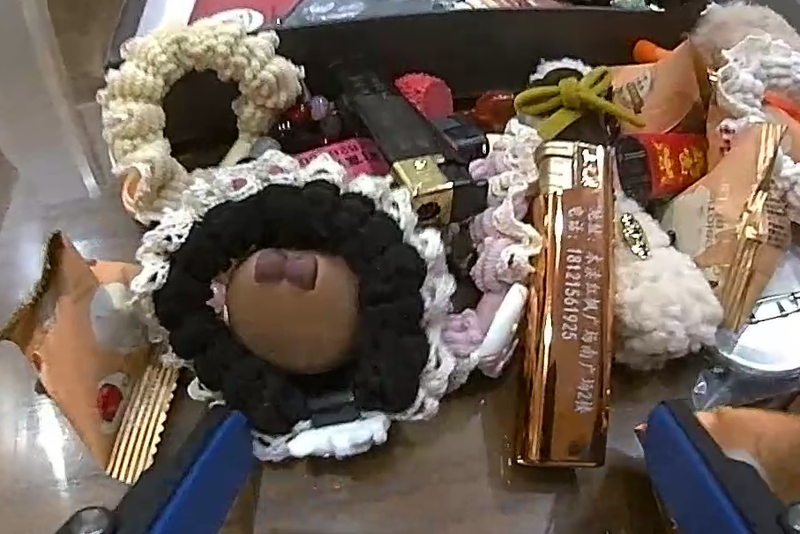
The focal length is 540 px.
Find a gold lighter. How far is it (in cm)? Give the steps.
Position in the image: (566, 302)
Edge pixels: (529, 303), (613, 307)
Span in pixels = sqrt((613 - 529)^2 + (307 - 303)^2) = 84 px
Actual span: about 2.0 cm
Depth = focal length * actual span / span in pixels = 540 * 2.0 / 84 = 12.9 cm
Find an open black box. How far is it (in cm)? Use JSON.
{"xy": [465, 46], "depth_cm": 18.6}
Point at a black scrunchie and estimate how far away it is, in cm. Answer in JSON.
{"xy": [288, 302], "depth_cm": 11.2}
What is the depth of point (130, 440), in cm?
10.7
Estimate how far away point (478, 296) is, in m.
0.136
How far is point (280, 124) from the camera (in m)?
0.165
